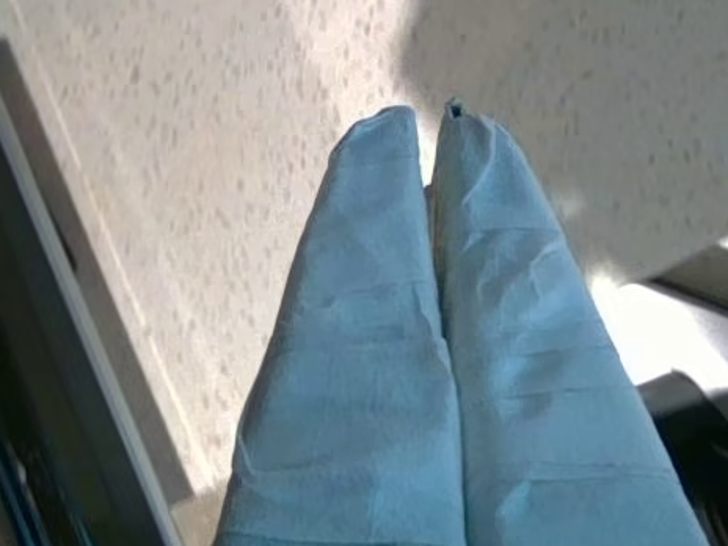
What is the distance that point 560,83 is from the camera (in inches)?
12.64

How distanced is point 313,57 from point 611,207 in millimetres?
114

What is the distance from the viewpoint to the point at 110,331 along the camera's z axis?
0.402 meters

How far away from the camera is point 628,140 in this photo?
1.038 feet

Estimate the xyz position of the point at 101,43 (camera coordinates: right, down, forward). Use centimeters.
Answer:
(-10.2, -8.9, 38.1)

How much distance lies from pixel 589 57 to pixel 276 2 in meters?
0.111

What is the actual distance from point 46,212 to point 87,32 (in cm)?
7.4

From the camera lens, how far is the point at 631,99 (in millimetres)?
314

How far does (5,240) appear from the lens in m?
0.383

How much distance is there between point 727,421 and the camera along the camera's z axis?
886 millimetres

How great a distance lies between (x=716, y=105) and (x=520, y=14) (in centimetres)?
6.7

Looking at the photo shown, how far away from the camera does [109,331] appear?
40.3 centimetres

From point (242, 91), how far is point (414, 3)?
7.2 centimetres

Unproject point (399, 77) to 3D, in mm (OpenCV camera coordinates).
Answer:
(12, -67, 340)

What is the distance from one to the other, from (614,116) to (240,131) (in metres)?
0.133

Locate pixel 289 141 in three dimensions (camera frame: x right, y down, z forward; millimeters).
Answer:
(-27, -47, 359)

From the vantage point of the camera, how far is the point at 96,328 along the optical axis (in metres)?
0.404

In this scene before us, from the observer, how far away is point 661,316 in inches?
35.14
